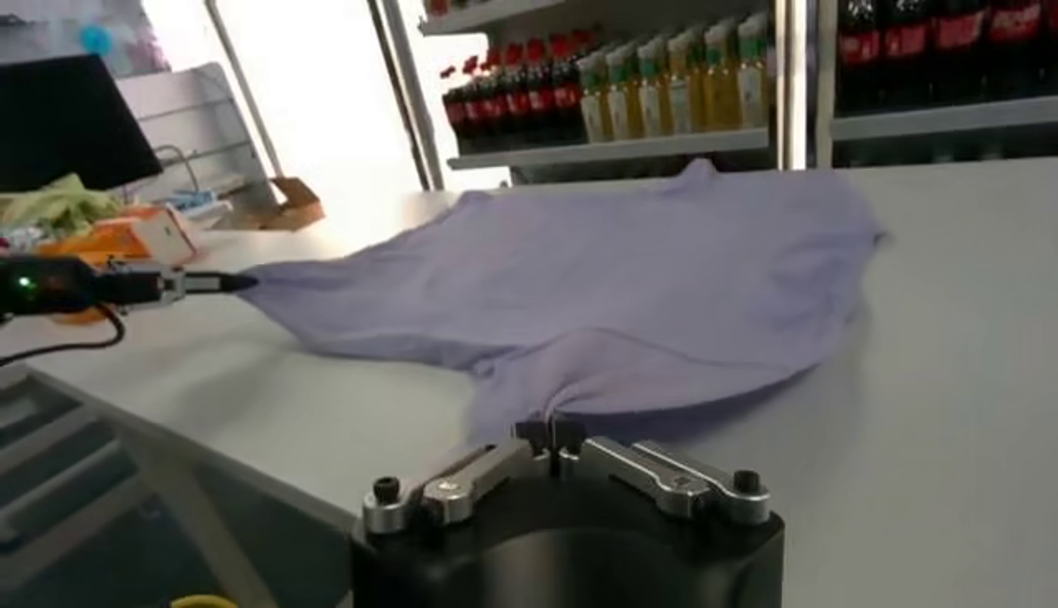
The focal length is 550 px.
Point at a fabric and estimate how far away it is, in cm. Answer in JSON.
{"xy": [633, 298], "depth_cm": 44.8}
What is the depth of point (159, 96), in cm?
289.0
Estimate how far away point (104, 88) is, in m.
1.452
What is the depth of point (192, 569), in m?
1.247
